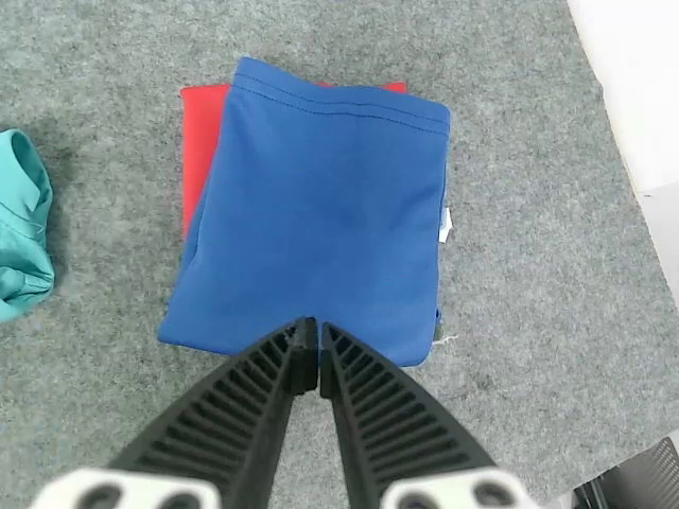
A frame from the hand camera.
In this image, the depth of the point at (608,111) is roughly 42cm.
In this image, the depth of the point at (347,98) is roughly 29cm.
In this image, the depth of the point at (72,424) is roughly 28cm.
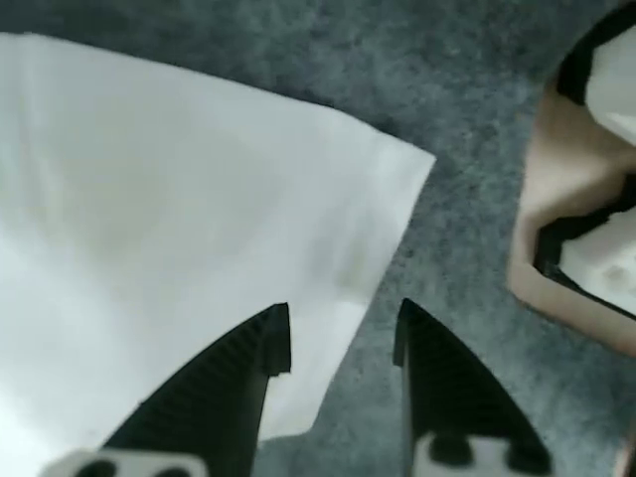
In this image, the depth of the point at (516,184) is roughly 13cm.
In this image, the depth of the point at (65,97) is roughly 13cm.
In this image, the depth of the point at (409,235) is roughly 14cm.
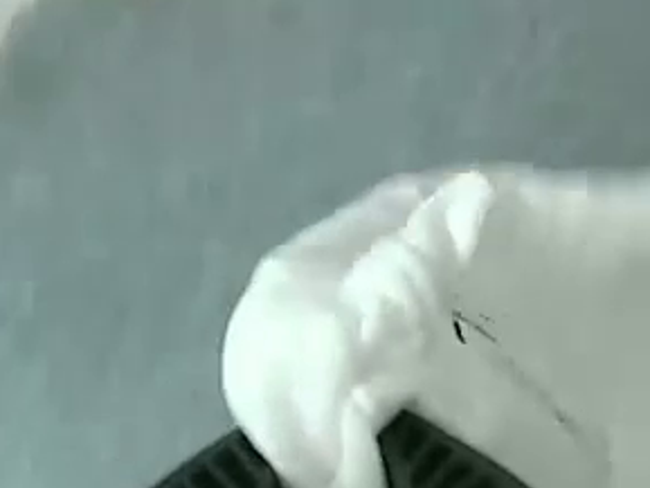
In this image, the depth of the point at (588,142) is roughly 39cm.
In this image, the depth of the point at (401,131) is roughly 44cm.
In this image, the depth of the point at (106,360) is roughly 46cm.
